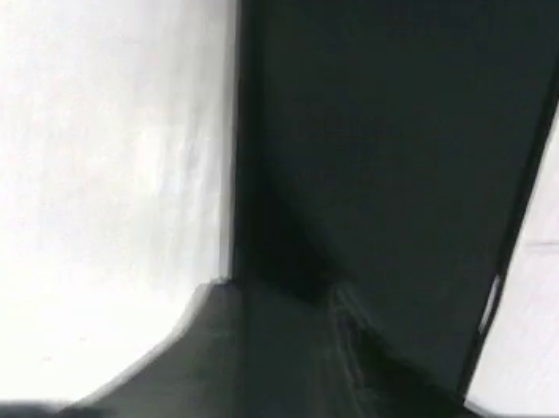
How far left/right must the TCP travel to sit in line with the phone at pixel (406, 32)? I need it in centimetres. 2.8 to the right
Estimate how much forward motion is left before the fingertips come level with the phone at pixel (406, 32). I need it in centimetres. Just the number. 4.0
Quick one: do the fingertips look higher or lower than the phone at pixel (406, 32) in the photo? lower
